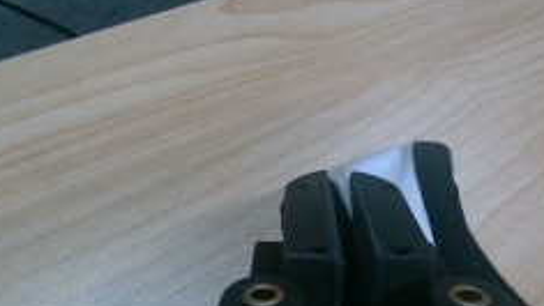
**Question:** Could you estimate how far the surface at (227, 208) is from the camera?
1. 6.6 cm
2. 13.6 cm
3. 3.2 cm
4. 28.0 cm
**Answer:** 2. 13.6 cm

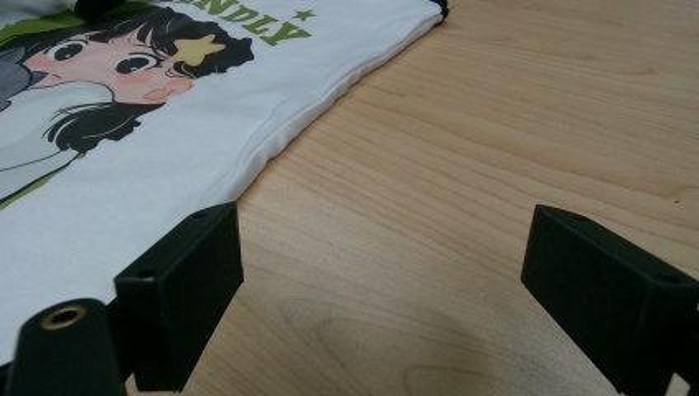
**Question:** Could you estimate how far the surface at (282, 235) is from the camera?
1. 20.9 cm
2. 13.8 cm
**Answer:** 2. 13.8 cm

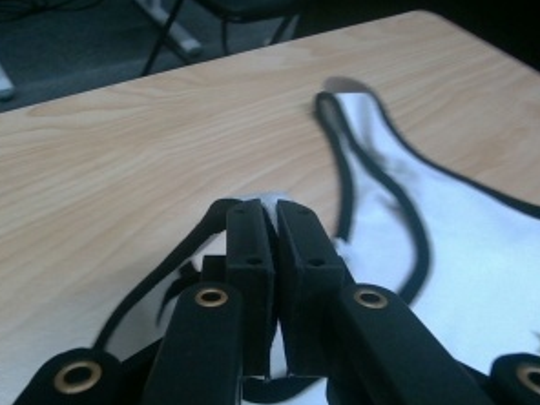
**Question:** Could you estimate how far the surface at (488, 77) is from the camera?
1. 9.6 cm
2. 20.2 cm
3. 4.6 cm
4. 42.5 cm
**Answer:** 4. 42.5 cm

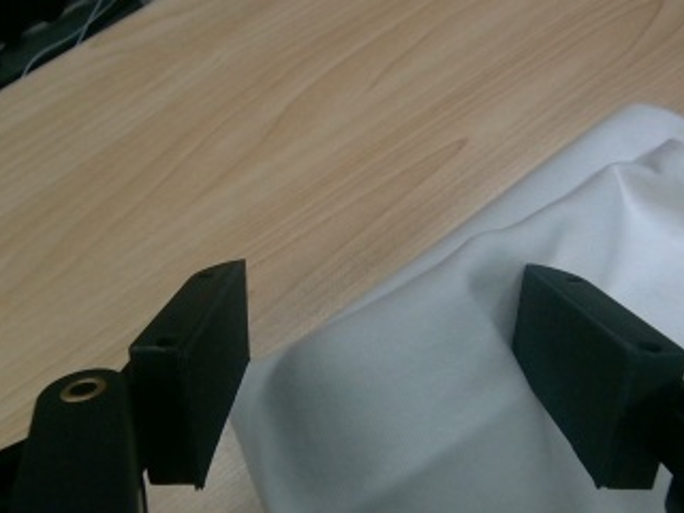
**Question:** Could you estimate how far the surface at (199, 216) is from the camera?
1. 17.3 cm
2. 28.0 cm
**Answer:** 1. 17.3 cm

